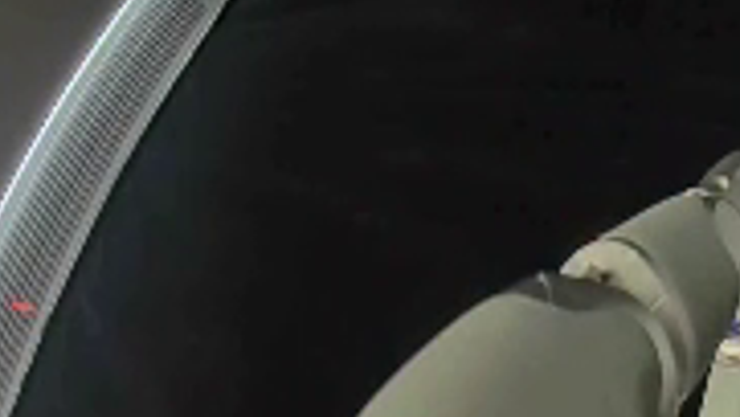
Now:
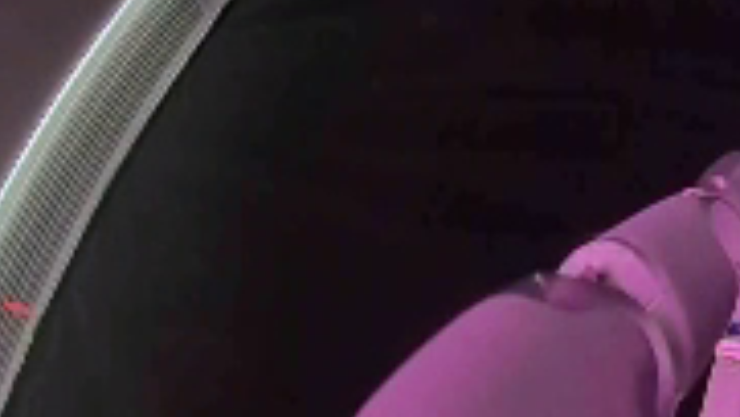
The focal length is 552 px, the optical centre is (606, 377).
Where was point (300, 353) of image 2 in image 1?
[307, 346]
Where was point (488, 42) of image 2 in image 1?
[492, 32]
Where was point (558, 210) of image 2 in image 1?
[562, 204]
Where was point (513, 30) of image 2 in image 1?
[517, 19]
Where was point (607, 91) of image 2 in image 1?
[612, 79]
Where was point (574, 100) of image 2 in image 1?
[579, 87]
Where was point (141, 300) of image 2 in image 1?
[148, 296]
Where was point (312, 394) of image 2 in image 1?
[320, 387]
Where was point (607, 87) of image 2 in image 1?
[612, 75]
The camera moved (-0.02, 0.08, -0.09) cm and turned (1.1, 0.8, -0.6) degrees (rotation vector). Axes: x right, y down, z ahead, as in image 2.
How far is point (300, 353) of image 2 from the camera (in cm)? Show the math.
In image 1: (307, 346)
Lens distortion: too large to triangulate
Depth ≈ 77.2 cm
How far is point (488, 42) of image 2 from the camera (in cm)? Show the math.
In image 1: (492, 32)
Lens distortion: too large to triangulate
Depth ≈ 91.0 cm
